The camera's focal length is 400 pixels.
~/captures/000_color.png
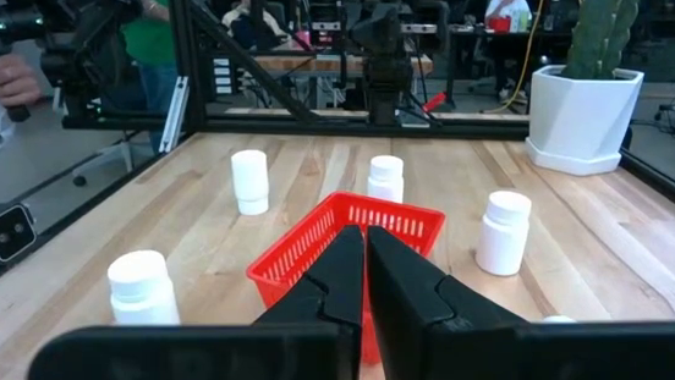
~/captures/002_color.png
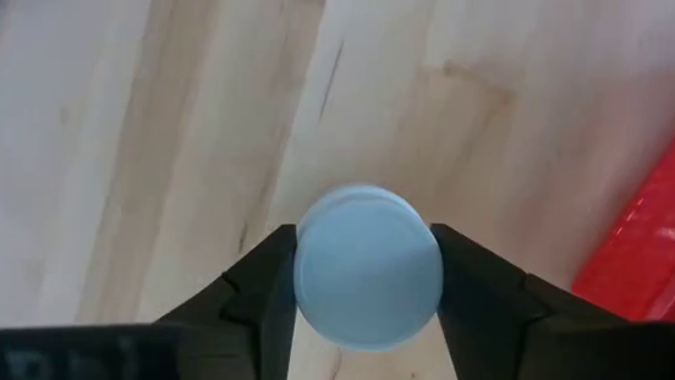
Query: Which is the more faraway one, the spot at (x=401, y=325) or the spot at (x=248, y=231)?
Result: spot at (x=248, y=231)
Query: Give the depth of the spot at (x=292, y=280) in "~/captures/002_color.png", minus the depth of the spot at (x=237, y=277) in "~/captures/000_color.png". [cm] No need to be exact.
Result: -28
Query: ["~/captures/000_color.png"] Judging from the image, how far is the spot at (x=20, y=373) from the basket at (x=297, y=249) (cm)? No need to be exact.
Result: 21
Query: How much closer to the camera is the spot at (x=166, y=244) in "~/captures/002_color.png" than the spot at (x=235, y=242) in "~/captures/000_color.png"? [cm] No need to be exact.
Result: 25
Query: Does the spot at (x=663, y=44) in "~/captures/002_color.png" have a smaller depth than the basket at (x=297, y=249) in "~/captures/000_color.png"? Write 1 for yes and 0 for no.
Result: 1
